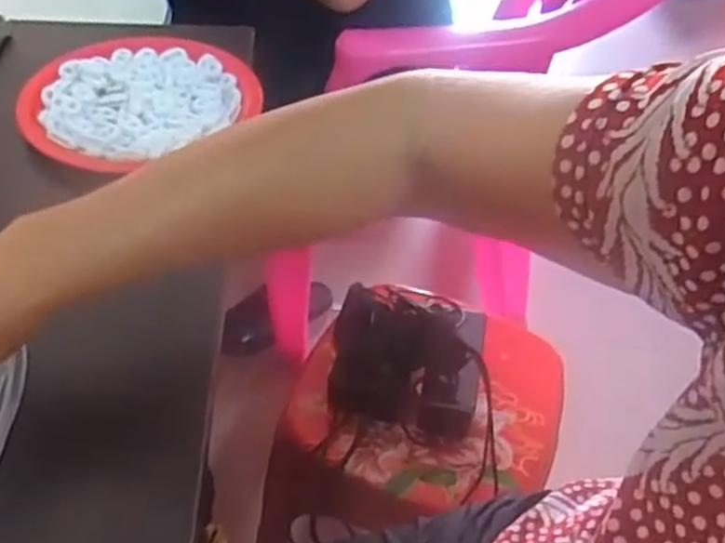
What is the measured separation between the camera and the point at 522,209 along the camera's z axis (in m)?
0.341

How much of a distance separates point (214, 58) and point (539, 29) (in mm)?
472

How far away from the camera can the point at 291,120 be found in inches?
13.90

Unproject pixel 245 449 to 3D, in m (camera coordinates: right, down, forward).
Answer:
(-0.181, 0.274, 1.140)

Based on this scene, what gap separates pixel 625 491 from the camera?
0.296m

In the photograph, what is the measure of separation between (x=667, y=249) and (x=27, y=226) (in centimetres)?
26.9

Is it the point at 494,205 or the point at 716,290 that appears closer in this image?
the point at 716,290

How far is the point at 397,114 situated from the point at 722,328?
0.541ft

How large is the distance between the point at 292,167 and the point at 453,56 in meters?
0.642

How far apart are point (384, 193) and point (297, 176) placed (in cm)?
4.1

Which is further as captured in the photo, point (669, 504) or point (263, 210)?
point (263, 210)

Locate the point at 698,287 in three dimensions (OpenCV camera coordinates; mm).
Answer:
(117, 6, 262)

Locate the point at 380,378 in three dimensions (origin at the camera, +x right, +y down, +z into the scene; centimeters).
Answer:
(1.8, 10.8, 74.6)

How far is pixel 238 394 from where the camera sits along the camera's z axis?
119.1 cm

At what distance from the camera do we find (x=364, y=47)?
0.895m

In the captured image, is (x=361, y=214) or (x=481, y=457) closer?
(x=361, y=214)

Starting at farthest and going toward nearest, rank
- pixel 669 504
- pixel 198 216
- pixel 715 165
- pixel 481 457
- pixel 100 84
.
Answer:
pixel 481 457, pixel 100 84, pixel 198 216, pixel 669 504, pixel 715 165

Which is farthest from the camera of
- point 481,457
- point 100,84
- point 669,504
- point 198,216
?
point 481,457

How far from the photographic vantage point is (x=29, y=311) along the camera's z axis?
319 mm

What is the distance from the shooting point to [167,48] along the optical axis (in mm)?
594

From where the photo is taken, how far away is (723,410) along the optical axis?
24.6 cm

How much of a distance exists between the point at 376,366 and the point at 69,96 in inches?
14.63

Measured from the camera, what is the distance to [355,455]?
0.716 m
